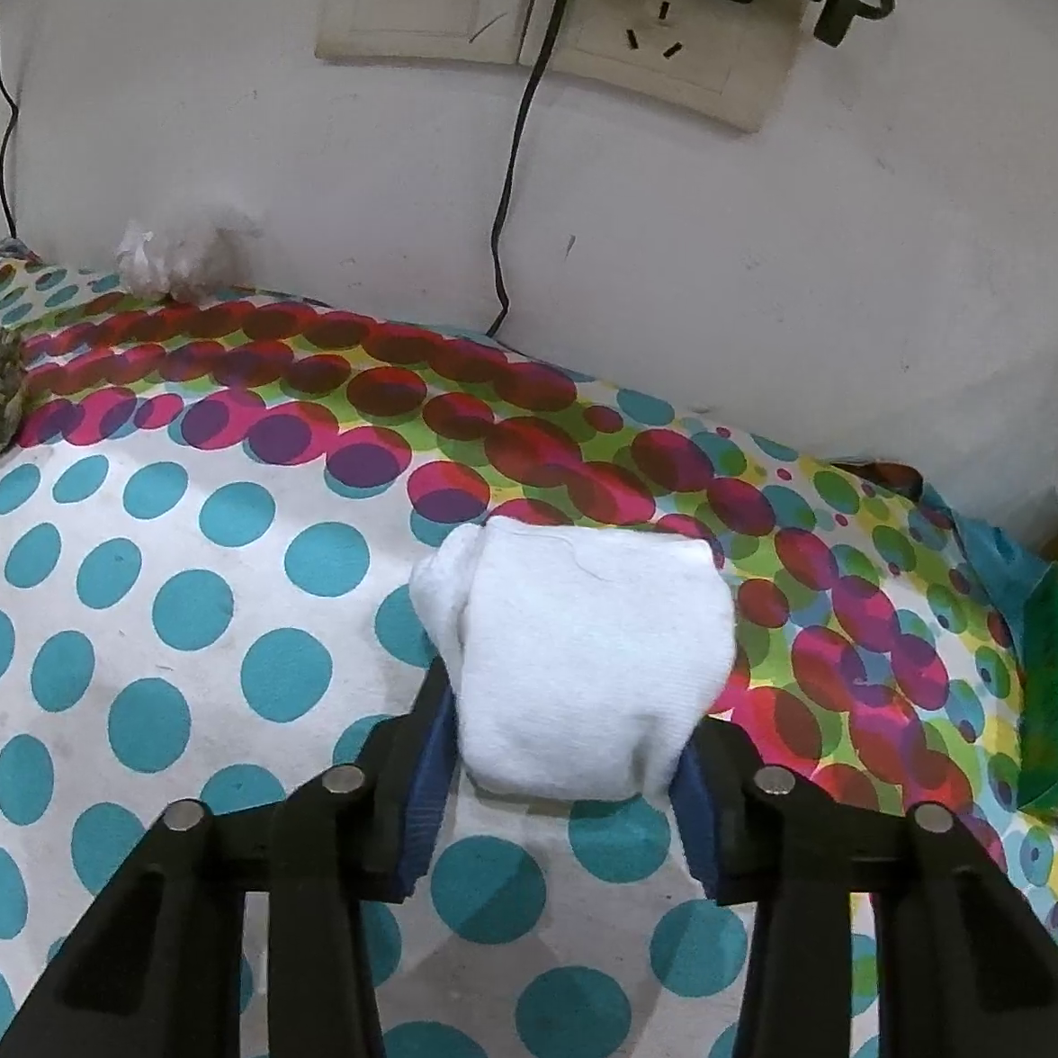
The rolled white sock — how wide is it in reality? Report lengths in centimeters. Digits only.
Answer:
5.4
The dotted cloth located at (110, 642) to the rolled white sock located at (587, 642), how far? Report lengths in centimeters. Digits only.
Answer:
12.5
